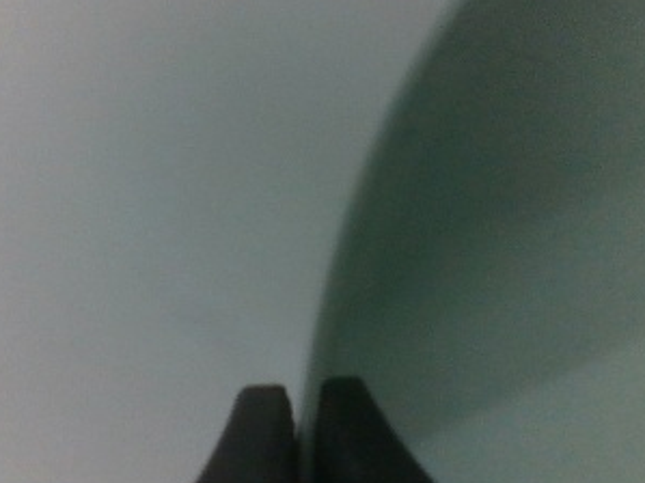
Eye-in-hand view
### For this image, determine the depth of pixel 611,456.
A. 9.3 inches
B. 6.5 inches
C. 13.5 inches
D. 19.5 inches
B

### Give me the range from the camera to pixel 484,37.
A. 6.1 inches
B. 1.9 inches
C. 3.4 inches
A

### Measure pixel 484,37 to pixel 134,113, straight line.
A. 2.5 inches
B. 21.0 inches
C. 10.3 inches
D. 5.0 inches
D

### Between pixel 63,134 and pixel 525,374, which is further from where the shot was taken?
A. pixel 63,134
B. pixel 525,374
A

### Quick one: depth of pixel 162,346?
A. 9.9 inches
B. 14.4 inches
A

